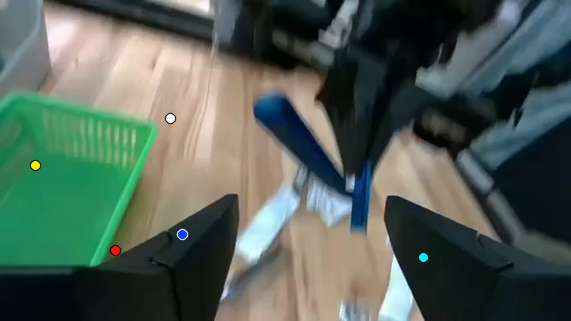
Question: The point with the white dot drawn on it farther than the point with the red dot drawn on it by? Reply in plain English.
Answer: 4.6 in farther.

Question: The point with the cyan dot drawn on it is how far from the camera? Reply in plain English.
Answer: 3.2 in from the camera.

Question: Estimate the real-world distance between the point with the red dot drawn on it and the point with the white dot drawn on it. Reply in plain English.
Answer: Somewhere around 6.7 in.

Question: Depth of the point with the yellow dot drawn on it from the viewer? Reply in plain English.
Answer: The depth is 9.9 in.

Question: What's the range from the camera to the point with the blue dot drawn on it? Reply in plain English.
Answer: Around 2.9 in.

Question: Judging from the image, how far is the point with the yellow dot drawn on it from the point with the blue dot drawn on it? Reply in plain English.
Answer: ~10.4 in

